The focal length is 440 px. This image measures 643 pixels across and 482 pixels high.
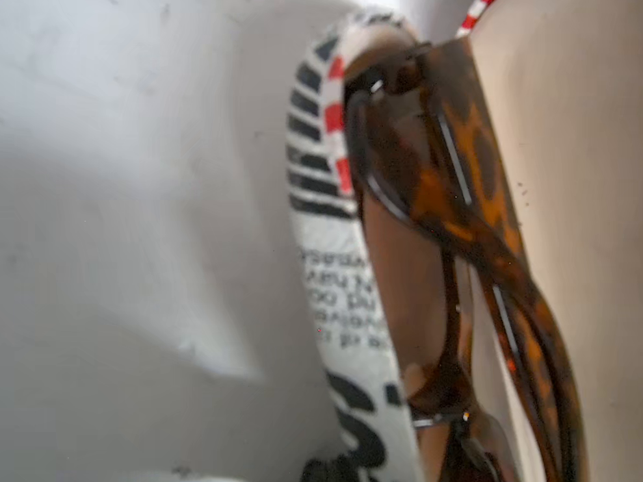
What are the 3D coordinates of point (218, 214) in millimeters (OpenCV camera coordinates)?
(-19, -5, 80)

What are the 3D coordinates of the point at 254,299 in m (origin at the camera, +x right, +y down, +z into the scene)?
(-0.013, 0.011, 0.086)

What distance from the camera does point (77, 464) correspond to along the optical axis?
0.072 m

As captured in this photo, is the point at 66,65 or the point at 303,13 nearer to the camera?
the point at 66,65

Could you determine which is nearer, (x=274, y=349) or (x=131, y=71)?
(x=131, y=71)

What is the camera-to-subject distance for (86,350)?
2.78 inches

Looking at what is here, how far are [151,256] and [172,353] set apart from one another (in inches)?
0.67

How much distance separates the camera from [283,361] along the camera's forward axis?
91mm

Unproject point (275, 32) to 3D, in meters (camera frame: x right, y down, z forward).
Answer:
(-0.009, -0.037, 0.082)

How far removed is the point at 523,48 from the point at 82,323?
0.084m

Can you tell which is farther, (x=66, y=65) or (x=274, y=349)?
(x=274, y=349)

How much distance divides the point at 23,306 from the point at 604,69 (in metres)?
0.095

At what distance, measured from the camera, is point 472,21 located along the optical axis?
7.2cm

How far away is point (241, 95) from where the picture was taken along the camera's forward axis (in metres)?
0.079

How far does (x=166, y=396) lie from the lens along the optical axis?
7.9 centimetres

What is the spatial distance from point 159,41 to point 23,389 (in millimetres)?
55

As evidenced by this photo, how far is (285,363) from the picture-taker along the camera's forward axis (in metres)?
0.092

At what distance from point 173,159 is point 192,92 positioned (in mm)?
11

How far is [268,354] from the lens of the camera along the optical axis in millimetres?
89

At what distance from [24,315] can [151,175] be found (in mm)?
27

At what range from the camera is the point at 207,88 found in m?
0.076
